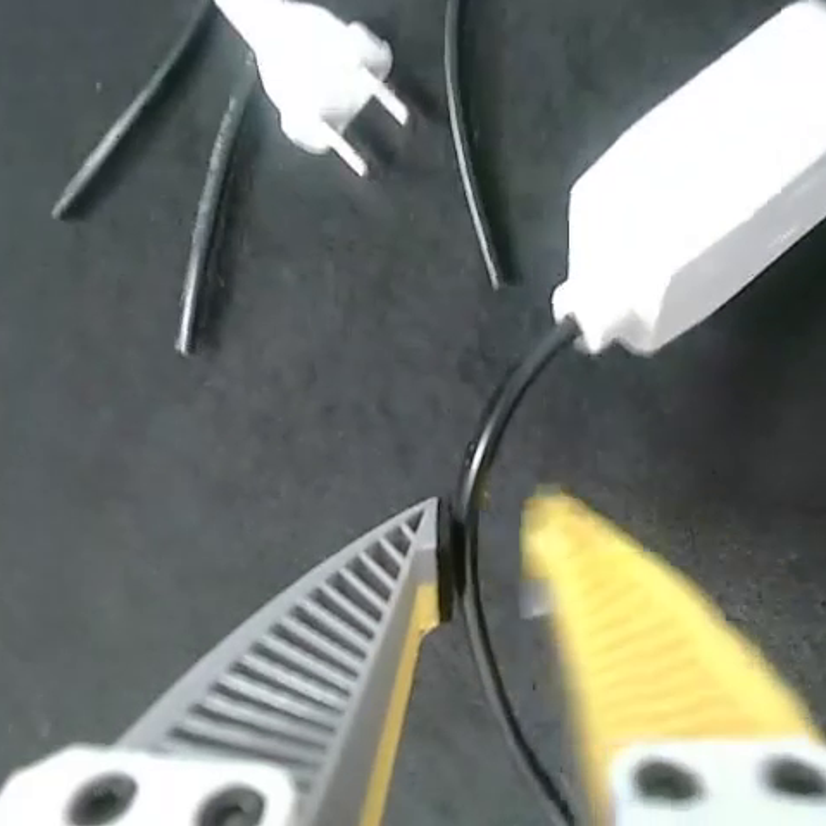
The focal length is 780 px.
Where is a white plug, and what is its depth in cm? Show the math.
Pixel: (323, 64)
Endpoints: (271, 97), (382, 40)
Apparent size = sqrt((382 - 271)**2 + (97 - 40)**2) = 125 px
Physical size ~ 2.5 cm
Distance = focal length * physical size / apparent size = 780 * 2.5 / 125 = 15.6 cm
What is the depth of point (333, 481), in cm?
17.2
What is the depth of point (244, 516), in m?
0.181
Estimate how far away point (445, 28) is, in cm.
15.6
